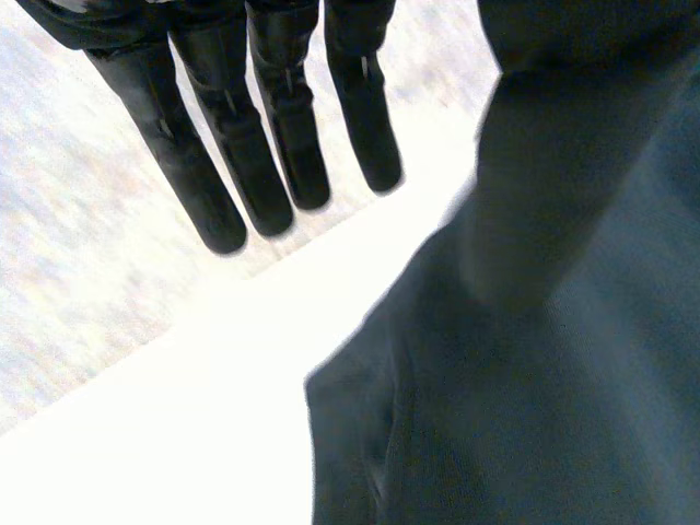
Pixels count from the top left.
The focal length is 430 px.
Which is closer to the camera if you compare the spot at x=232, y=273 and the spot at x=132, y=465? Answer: The spot at x=132, y=465
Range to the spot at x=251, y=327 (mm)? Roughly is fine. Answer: 537 millimeters
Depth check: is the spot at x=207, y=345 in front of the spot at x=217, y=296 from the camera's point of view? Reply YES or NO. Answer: YES
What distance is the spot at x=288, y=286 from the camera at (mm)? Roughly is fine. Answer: 605 millimeters
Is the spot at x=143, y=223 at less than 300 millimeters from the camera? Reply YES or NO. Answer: NO
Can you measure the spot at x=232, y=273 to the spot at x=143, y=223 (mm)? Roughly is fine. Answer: 147 millimeters
